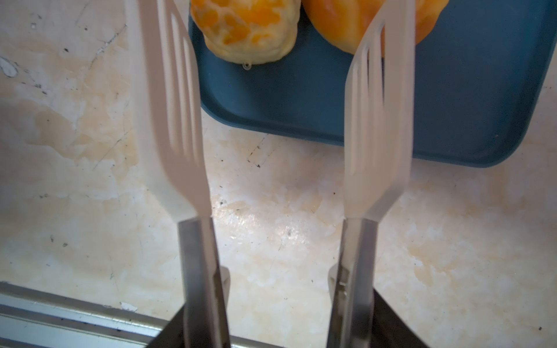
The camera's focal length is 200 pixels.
**From where the camera is, is the bun seen at (244, 30) the more distant one compared to pixel (132, 242)? Reply YES or NO.**
NO

**what depth is pixel (202, 25) at**
10.1cm

**Q: distance between pixel (303, 251) and the bun seen at (244, 30)?**
16.0cm

**How far away from the viewer does pixel (268, 88) sit?**
14.7cm

